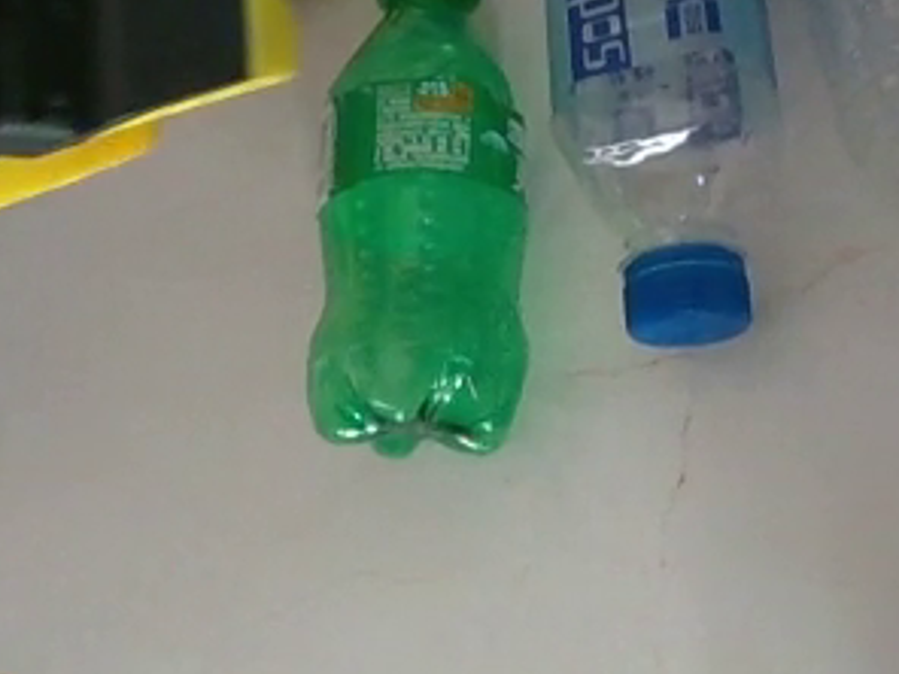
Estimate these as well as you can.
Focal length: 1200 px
- In centimeters, what is the displacement from the camera's optical center to the blue-labelled bottle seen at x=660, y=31? Use the axes x right, y down, z forward.
= (6.5, -7.2, 30.4)
